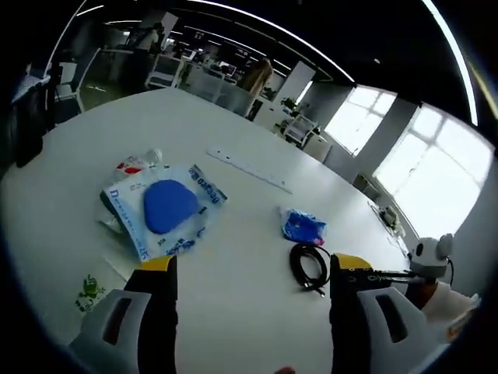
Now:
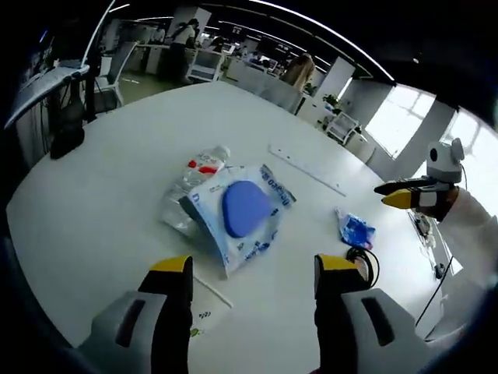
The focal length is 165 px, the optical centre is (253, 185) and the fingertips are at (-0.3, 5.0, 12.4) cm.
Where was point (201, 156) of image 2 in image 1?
[130, 158]
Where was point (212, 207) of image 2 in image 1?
[133, 204]
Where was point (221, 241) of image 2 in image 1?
[140, 236]
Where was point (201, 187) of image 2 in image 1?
[121, 184]
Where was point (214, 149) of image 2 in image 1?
[147, 152]
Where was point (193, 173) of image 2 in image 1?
[119, 173]
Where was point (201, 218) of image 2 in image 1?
[117, 213]
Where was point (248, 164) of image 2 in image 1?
[174, 164]
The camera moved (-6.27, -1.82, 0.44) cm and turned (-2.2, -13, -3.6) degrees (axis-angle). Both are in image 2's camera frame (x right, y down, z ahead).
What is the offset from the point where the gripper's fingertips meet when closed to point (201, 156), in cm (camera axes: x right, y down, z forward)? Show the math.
In image 1: (130, 158)
Lens distortion: too large to triangulate
Depth ≈ 23.7 cm
Right of the camera ≈ -7.8 cm
Down from the camera ≈ -4.4 cm
Offset = (right, down, depth) - fingertips = (-7.8, -4.4, 23.7) - (-0.3, 5.0, 12.4) = (-7.5, -9.4, 11.3) cm
Between the fingers? no
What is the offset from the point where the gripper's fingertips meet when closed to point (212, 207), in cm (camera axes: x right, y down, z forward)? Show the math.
In image 1: (133, 204)
Lens distortion: too large to triangulate
Depth ≈ 19.3 cm
Right of the camera ≈ -4.9 cm
Down from the camera ≈ 2.7 cm
Offset = (right, down, depth) - fingertips = (-4.9, 2.7, 19.3) - (-0.3, 5.0, 12.4) = (-4.6, -2.3, 6.9) cm
Between the fingers? no
